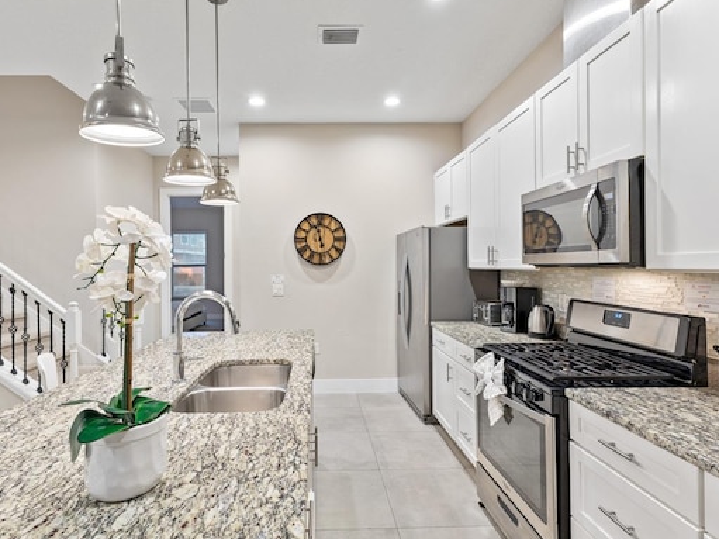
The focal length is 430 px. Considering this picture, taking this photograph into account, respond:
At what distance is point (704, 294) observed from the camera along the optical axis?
1.86 metres

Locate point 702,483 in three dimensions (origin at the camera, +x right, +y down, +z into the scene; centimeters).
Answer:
(89, 56, 119)

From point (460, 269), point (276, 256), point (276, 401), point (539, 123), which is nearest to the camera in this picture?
point (276, 401)

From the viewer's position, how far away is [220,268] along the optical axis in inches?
347

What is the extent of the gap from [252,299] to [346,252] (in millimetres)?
1120

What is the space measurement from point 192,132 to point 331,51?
1458 millimetres

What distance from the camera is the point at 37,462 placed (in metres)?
0.98

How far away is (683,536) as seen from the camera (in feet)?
4.11

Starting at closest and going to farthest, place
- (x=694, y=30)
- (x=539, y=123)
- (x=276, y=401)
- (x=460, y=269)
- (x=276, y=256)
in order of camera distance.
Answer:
(x=694, y=30) → (x=276, y=401) → (x=539, y=123) → (x=460, y=269) → (x=276, y=256)

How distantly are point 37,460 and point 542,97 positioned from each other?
8.96 feet

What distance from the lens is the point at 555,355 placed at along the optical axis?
2197mm

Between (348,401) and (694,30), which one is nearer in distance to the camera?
(694,30)

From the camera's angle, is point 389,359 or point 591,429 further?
point 389,359

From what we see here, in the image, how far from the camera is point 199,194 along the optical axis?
6.16 m

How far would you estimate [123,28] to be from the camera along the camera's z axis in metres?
2.56

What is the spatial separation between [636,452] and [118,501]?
1.47 meters

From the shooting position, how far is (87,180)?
14.5ft

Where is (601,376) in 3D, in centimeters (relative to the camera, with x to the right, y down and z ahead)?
(96, 43, 179)

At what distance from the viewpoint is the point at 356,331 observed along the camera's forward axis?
4620 mm

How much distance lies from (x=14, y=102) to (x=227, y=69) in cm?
293

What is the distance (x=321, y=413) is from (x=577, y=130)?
3069mm

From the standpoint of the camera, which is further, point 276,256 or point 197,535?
point 276,256

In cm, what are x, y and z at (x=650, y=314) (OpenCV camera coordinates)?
(130, 20, 203)
